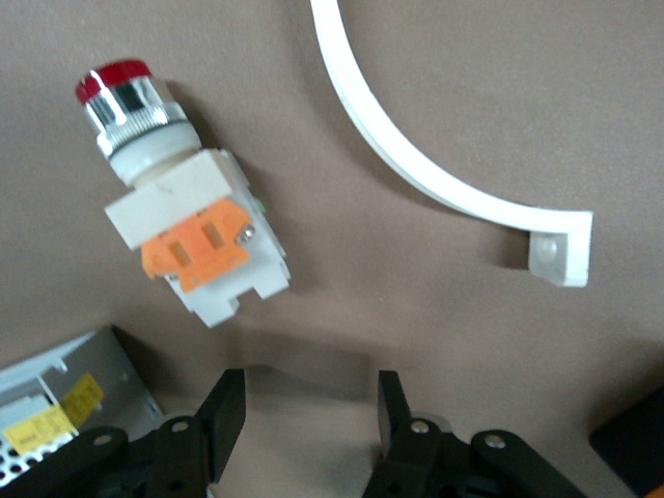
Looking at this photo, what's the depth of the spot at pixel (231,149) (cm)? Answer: 14.0 cm or so.
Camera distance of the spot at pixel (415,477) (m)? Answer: That's 0.087 m.
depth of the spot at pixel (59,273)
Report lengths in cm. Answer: 15.0 cm or so.
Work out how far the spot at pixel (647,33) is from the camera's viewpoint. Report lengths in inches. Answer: Estimated at 5.3 in.
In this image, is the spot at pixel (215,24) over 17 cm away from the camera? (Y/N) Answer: N
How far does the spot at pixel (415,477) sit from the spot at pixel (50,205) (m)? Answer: 0.149 m
